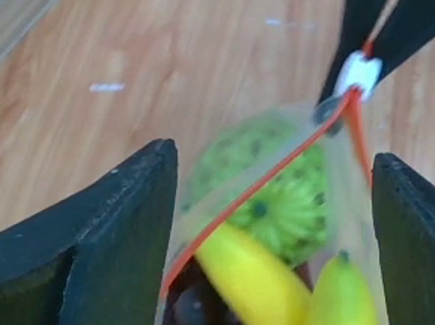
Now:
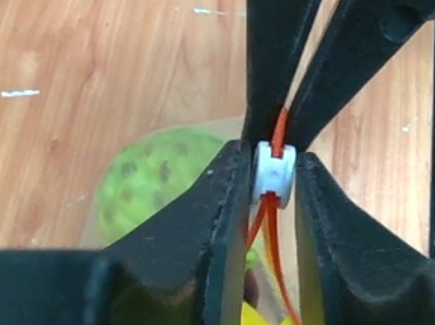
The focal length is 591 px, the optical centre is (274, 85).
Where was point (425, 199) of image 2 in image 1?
out of view
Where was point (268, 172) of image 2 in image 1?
moved
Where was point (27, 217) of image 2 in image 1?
hidden
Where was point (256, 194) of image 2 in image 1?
moved
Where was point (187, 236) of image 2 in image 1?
on the gripper
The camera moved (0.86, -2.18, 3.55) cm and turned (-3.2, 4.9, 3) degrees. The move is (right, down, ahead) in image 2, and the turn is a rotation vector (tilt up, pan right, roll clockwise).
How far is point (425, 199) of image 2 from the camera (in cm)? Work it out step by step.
In image 1: out of view, so can't triangulate
Estimated depth ≈ 40.3 cm
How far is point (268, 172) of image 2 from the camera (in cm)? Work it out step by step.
In image 1: it moved, so can't triangulate
Estimated depth ≈ 14.6 cm
